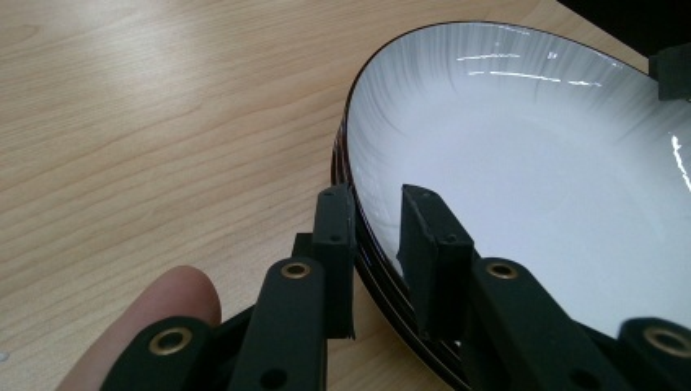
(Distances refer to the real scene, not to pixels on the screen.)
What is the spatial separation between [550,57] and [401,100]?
0.09 m

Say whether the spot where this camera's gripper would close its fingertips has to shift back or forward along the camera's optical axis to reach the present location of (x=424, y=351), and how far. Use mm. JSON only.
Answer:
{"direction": "back", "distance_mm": 24}

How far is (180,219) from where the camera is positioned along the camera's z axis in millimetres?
146

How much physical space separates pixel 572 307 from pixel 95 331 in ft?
0.56

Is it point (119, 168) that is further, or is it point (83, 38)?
point (83, 38)

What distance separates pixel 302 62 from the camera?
0.21 m

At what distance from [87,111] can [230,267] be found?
10.8cm

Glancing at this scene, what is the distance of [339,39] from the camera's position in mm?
233

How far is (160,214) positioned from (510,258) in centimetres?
14.5

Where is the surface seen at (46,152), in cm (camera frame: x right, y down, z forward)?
(-13.0, -1.9, 15.2)

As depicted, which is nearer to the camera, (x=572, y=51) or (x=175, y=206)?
(x=175, y=206)

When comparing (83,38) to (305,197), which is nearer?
(305,197)

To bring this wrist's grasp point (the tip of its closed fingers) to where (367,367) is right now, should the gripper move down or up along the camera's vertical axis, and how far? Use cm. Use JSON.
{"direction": "down", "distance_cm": 5.4}

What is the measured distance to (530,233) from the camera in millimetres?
156

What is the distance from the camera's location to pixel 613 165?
18.0cm

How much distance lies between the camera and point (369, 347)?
0.13 meters

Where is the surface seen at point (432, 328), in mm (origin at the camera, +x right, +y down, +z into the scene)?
(19, 29, 79)

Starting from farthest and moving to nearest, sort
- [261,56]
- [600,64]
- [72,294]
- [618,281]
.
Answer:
[261,56], [600,64], [618,281], [72,294]

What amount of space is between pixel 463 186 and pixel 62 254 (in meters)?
0.16

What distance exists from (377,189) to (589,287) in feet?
0.31

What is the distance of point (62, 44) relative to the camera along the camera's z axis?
0.615ft

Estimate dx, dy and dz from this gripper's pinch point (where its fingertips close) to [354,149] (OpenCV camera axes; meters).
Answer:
(-0.007, -0.024, 0.010)

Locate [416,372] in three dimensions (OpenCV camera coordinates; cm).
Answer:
(2.6, 6.4, 12.8)

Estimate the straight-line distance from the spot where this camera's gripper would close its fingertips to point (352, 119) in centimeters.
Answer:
3.5

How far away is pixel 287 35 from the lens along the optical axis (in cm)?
22.6

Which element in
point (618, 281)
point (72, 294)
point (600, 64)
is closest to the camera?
point (72, 294)

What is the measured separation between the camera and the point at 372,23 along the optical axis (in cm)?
25.1
